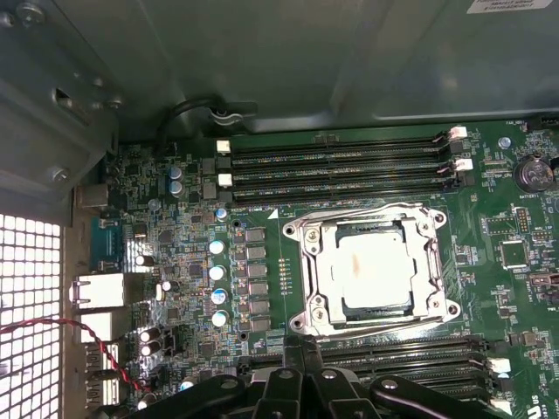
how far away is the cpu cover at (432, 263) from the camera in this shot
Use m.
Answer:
Estimated at 0.206 m.
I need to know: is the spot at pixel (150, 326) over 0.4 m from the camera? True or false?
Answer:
False
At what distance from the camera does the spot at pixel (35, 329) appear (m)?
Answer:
I'd say 0.149 m.
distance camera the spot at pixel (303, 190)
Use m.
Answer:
0.216 m.
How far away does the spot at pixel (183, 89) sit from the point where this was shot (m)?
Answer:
It's about 0.168 m away.
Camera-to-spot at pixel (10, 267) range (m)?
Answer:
0.137 m, roughly.
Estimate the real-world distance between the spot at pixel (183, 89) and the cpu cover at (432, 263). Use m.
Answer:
The distance is about 0.170 m.
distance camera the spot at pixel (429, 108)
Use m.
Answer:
Roughly 0.210 m from the viewpoint.
